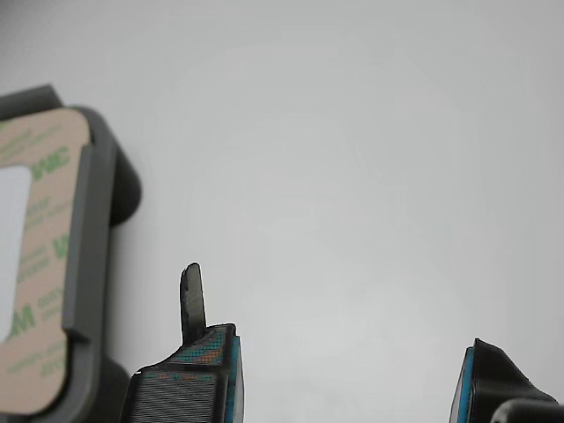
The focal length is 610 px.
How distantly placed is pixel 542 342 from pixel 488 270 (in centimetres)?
4.5

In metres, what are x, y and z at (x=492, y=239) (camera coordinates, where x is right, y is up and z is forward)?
(0.098, -0.007, 0.286)

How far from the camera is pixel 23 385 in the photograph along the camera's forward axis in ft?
0.742

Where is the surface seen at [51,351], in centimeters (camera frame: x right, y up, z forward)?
(-10.1, -5.3, 23.1)

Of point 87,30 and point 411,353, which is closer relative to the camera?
point 411,353

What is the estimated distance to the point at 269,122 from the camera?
0.334 meters

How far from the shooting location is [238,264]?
30.0 centimetres

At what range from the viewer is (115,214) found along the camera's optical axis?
1.033 feet

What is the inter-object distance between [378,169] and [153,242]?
0.123 m

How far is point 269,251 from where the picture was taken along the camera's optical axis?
30.1 centimetres

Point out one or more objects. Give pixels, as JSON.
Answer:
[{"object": "film", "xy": [40, 264]}]

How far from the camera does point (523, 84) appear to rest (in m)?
0.323

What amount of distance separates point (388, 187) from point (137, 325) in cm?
14.5

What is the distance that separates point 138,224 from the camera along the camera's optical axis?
319mm

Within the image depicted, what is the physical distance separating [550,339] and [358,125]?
15.4 centimetres

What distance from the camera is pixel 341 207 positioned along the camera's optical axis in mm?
305
